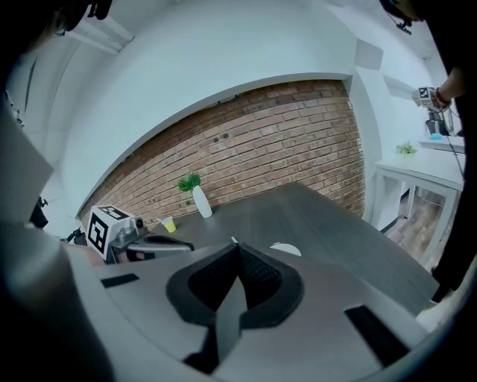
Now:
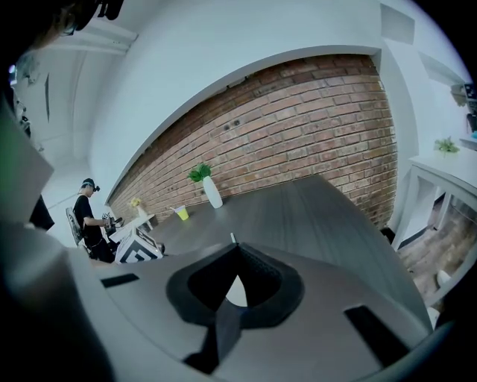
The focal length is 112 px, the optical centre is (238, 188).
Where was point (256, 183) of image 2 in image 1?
[242, 192]
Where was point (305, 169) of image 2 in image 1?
[286, 178]
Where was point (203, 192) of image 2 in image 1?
[189, 203]
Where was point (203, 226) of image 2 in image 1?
[197, 235]
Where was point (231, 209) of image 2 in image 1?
[221, 218]
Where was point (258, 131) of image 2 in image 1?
[245, 145]
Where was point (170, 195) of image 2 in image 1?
[151, 208]
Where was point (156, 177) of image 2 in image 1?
[136, 187]
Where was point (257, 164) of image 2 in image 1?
[244, 174]
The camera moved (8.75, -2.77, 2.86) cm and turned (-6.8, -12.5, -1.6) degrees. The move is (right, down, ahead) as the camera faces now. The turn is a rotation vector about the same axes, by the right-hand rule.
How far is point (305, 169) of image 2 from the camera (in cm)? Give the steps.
Match in image 1: (286, 178)
Lens distortion: too large to triangulate
Depth by eye ≈ 61.9 cm
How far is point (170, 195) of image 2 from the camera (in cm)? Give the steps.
Match in image 1: (151, 208)
Lens distortion: too large to triangulate
Depth by eye ≈ 105.4 cm
